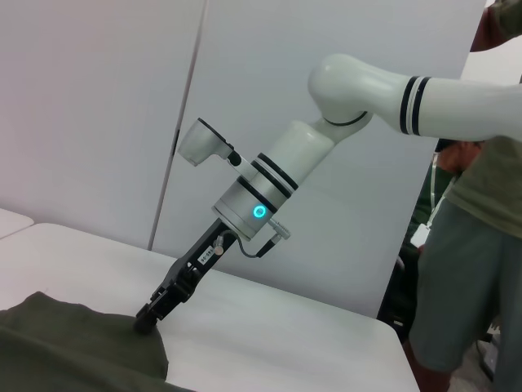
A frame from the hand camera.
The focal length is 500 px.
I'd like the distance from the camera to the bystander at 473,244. The bystander at 473,244 sits about 98.6 cm away.
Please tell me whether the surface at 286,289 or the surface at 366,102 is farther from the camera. The surface at 286,289 is deeper.
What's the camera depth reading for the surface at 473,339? About 103.8 cm from the camera.
